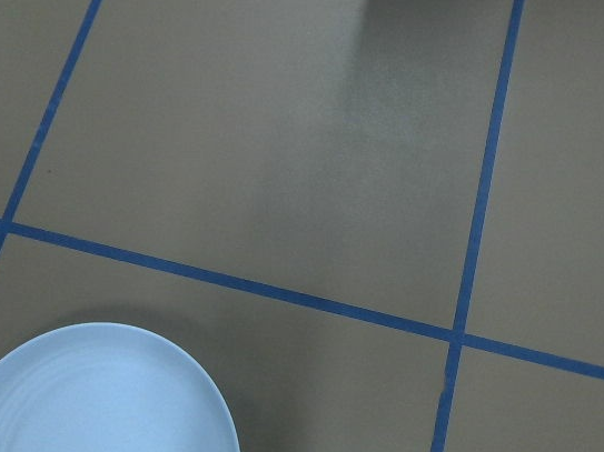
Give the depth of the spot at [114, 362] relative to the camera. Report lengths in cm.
42.2 cm
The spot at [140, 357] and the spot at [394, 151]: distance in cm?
28.0 cm
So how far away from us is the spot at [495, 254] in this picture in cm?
44.3 cm
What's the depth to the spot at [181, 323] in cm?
43.5 cm
